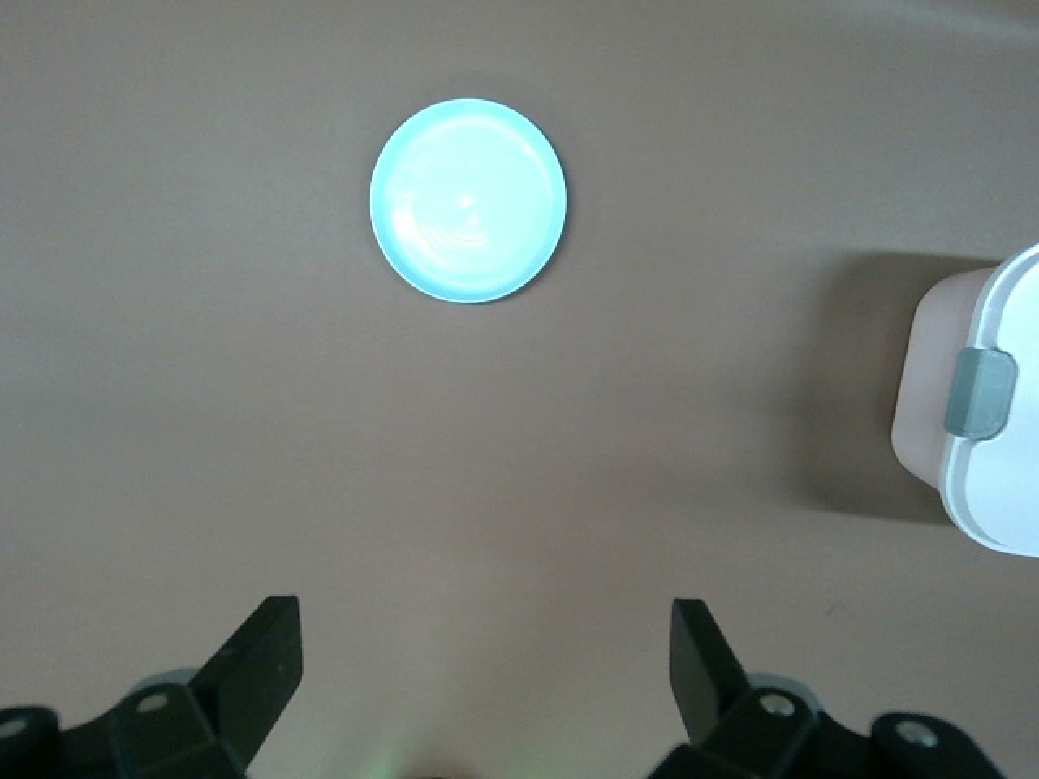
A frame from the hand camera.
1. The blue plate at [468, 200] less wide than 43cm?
yes
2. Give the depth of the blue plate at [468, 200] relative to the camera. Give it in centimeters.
~60cm
